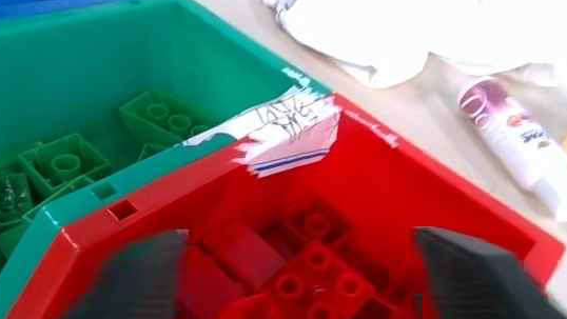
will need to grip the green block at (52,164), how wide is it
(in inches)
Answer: 1.3 in
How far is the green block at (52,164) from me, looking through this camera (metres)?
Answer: 0.206 m
